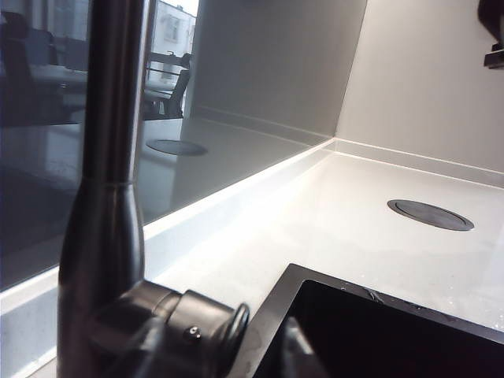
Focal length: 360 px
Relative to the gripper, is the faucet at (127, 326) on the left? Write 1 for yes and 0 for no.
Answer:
1
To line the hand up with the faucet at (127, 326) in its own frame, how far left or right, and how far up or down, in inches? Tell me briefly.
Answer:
Move the gripper 2.1 inches left and 2.3 inches down.
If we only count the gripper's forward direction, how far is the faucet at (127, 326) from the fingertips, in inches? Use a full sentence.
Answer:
To be level with the faucet at (127, 326), the gripper must still advance 2.0 inches.
